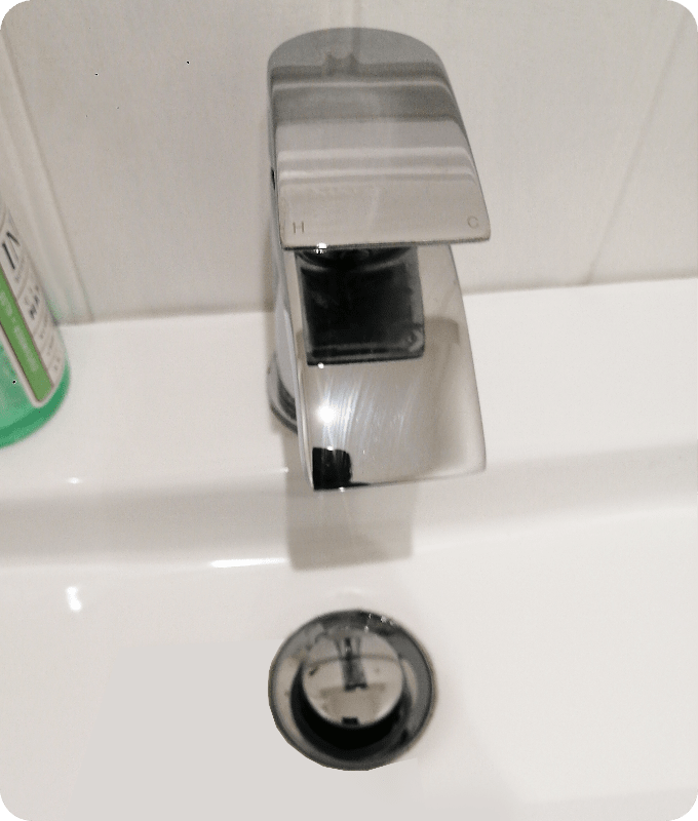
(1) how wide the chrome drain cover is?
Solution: 6.3 cm.
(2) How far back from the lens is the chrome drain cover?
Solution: 41.2 cm.
